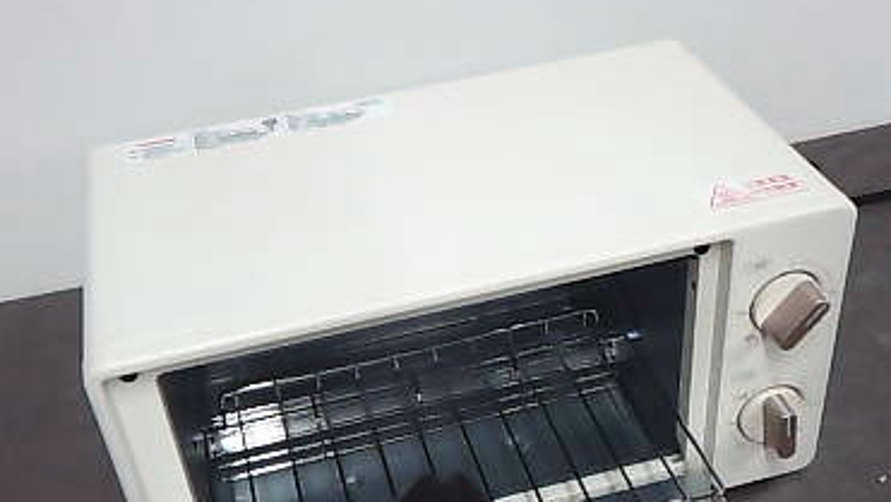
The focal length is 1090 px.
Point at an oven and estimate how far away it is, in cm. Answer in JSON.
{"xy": [462, 279], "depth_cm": 48.1}
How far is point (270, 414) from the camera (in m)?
0.669
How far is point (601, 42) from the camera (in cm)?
85.7
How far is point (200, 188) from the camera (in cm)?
56.5
